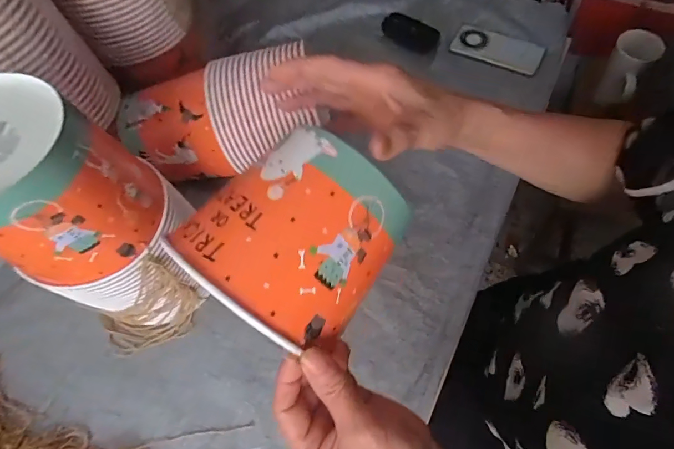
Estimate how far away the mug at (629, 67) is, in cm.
81.5
